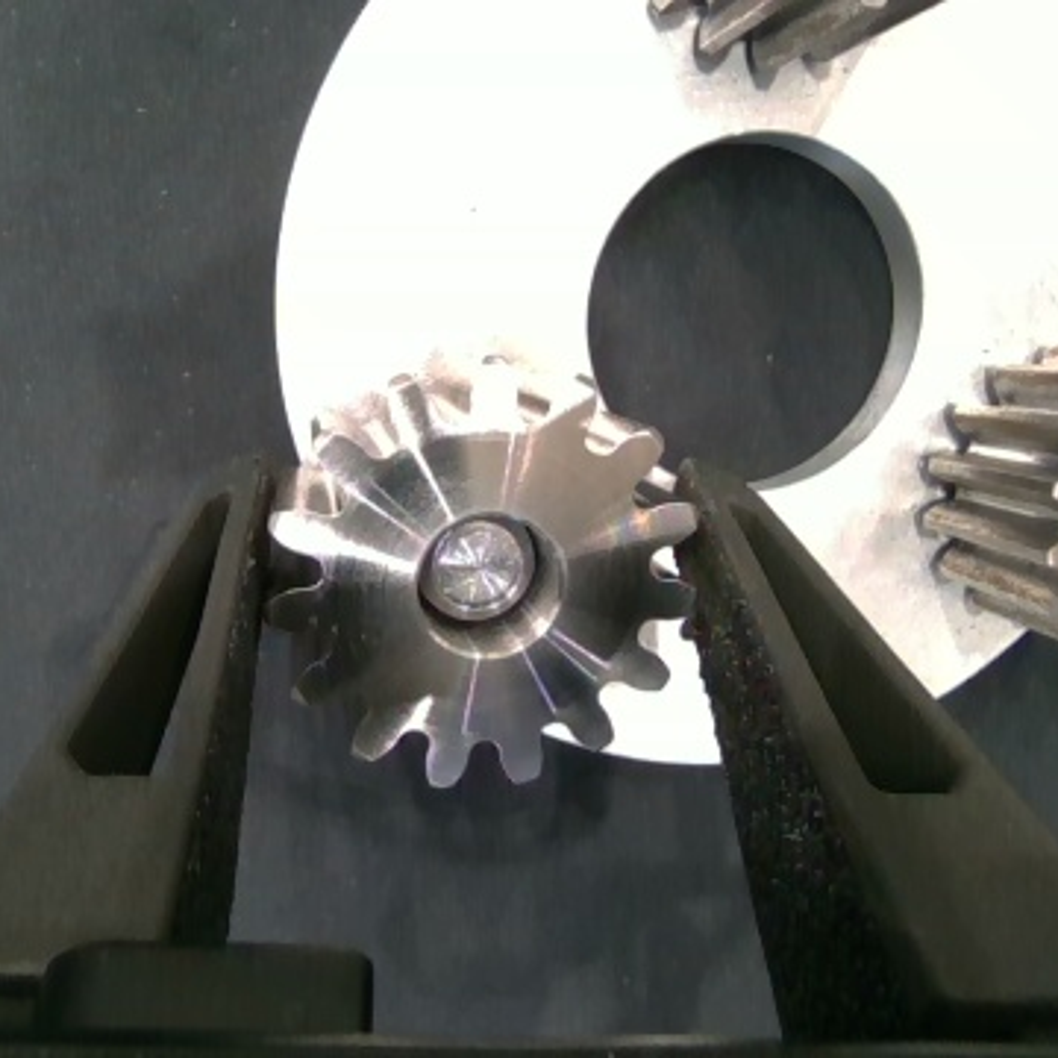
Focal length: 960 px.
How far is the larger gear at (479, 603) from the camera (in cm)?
11.0
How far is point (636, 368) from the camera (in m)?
0.137
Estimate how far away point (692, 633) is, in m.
0.116
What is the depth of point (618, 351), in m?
0.136
